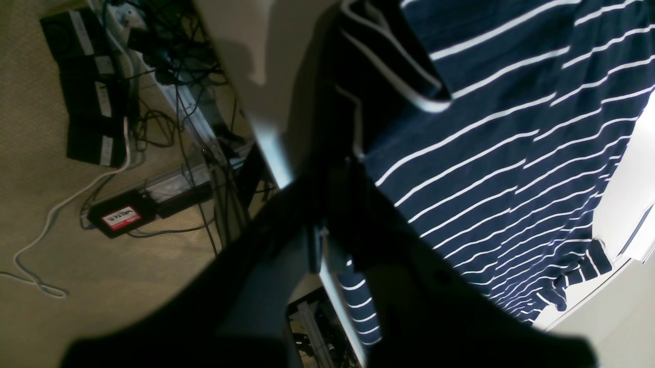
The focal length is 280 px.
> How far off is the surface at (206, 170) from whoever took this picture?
about 82 cm
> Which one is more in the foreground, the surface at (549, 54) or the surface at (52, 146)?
the surface at (549, 54)
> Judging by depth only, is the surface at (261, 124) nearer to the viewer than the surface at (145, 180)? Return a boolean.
true
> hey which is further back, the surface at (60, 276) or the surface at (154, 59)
the surface at (60, 276)
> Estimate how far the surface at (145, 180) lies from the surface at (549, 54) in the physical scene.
about 93 cm
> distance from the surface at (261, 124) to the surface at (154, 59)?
about 67 cm
